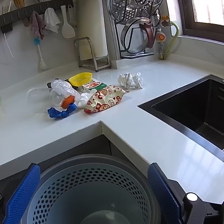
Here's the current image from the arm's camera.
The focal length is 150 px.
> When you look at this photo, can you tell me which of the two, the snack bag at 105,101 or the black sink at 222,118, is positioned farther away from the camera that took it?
the black sink
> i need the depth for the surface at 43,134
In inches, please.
11.7 inches
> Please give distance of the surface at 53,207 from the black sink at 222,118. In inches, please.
26.0 inches
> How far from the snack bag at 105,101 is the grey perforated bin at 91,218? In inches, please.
14.5 inches
